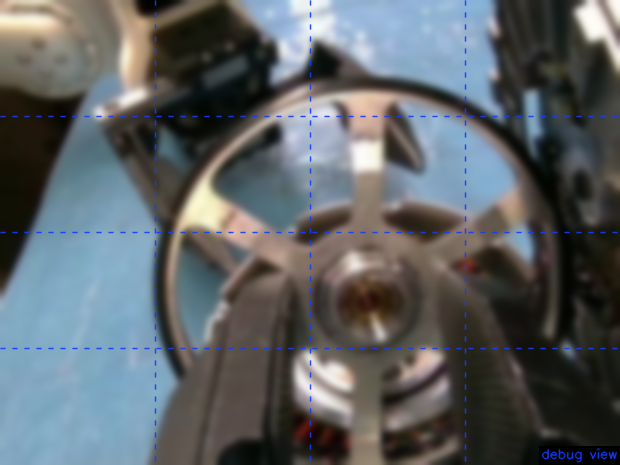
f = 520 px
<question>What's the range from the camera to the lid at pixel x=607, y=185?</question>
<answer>The depth is 0.081 m.</answer>
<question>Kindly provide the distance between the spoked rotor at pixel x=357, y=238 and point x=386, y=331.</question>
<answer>I get 0.020 m.</answer>
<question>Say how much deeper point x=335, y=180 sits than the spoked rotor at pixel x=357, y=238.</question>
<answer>0.182 m farther.</answer>
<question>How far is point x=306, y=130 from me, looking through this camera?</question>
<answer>Roughly 0.313 m from the viewpoint.</answer>
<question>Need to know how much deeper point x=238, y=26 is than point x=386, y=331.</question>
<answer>By about 0.113 m.</answer>
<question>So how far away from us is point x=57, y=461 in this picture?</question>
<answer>Around 0.193 m.</answer>
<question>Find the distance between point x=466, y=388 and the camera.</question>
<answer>Estimated at 0.079 m.</answer>
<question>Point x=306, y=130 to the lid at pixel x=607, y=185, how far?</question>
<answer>0.243 m</answer>
